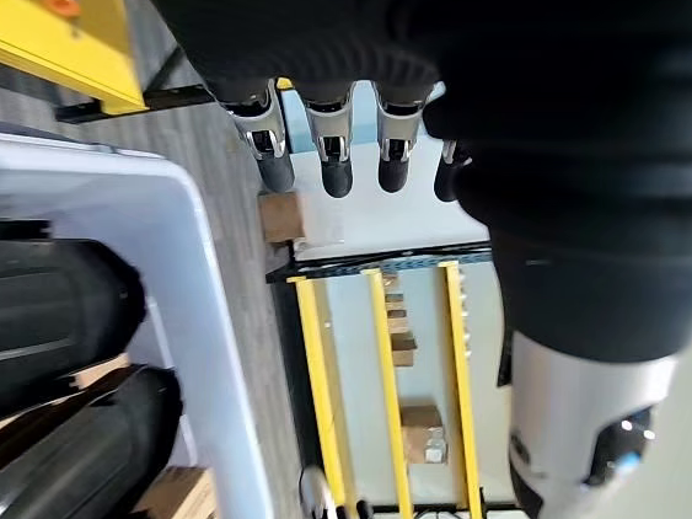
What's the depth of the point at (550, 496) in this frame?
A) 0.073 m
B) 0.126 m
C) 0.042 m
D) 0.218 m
A
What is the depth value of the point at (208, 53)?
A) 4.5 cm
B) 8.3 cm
B
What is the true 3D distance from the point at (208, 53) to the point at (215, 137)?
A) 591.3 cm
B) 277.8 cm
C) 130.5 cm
C
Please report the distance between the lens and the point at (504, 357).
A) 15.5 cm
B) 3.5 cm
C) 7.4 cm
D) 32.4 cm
C
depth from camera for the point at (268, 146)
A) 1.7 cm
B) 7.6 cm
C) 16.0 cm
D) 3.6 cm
C
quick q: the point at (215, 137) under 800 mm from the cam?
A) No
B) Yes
A
